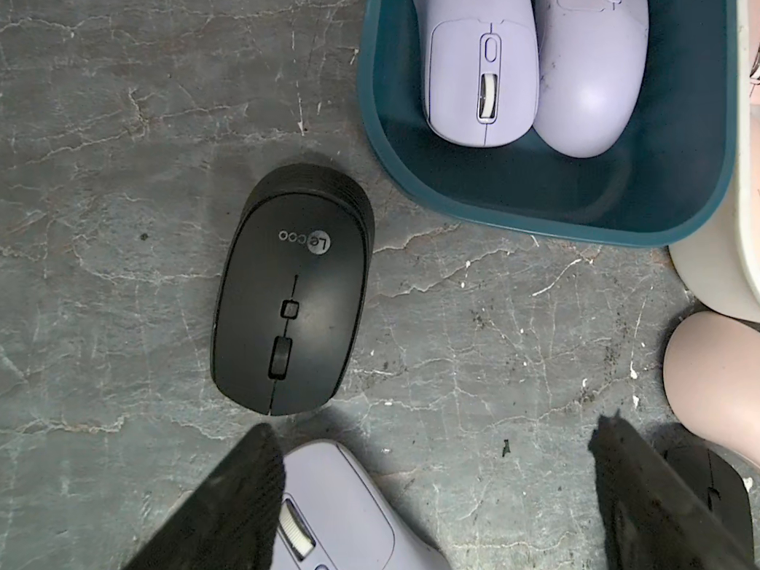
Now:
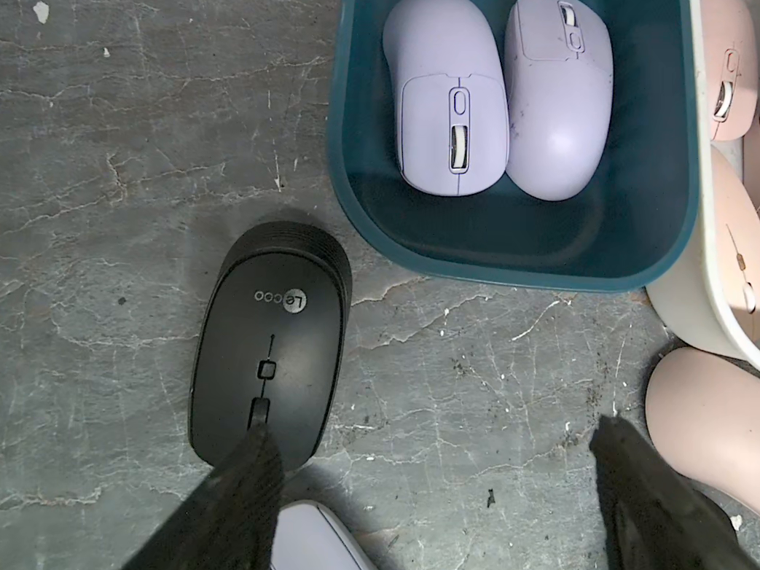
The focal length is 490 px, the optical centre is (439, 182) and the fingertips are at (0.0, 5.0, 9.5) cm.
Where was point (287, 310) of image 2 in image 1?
[311, 251]
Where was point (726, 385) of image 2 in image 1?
[748, 349]
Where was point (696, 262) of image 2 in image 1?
[727, 222]
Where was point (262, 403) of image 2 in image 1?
[284, 342]
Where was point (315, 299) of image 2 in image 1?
[339, 242]
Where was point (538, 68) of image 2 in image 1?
[572, 17]
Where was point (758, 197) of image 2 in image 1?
out of view
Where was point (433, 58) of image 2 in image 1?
[465, 3]
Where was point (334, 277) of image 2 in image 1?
[358, 221]
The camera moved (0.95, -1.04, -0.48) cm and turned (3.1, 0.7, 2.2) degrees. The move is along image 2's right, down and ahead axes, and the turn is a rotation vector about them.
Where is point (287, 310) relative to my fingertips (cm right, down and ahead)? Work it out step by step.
In image 1: (311, 251)
Lens distortion: small, but non-square pixels can throw off triangulation
Depth ≈ 20.3 cm
Right of the camera ≈ -6.3 cm
Down from the camera ≈ 5.0 cm
Offset = (right, down, depth) − fingertips = (-6.3, 5.0, 20.3) − (0.0, 5.0, 9.5) = (-6.3, 0.0, 10.8) cm
Is that point where the fingertips would close? no
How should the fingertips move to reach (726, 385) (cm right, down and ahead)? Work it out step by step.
In image 1: (748, 349)
Lens distortion: small
Without the rotation = (748, 349) rotated by (-3.1, -0.7, -2.2) degrees = (752, 366)
Shift in x = 752 − 726 = 26 px
Pixels from centre = 752 − 439 = 313 px
Depth = (focal length × move right − pixels from centre × move ahead) ÷ shift = (490 × 0.95 − 313 × (-0.48)) ÷ 26 = (465.5 − (-150.24)) ÷ 26 = 615.74 ÷ 26 = 23.7 cm
Right of the camera ≈ 13.9 cm
Down from the camera ≈ 9.3 cm
Offset = (right, down, depth) − fingertips = (13.9, 9.3, 23.7) − (0.0, 5.0, 9.5) = (13.9, 4.3, 14.2) cm
Is that point where the fingertips would close? no
